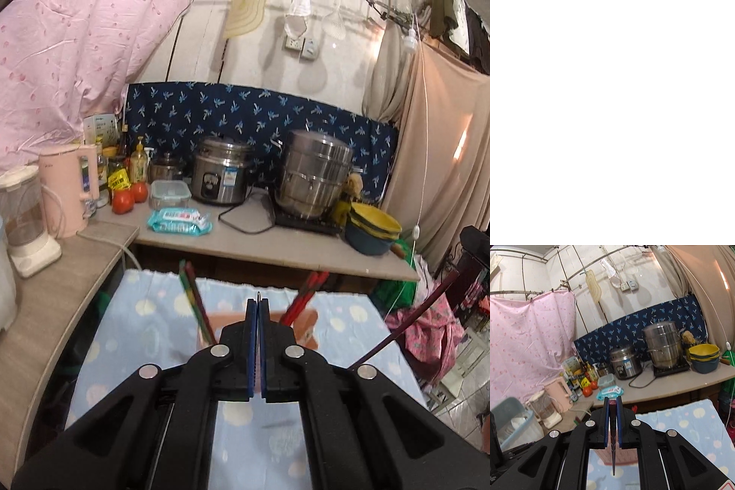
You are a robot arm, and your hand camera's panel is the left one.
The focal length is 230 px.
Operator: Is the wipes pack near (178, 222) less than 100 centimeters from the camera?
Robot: yes
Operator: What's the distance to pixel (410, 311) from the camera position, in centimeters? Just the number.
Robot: 86.9
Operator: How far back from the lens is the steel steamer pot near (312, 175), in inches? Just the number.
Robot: 30.1
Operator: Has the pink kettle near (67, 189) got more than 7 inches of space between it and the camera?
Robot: yes
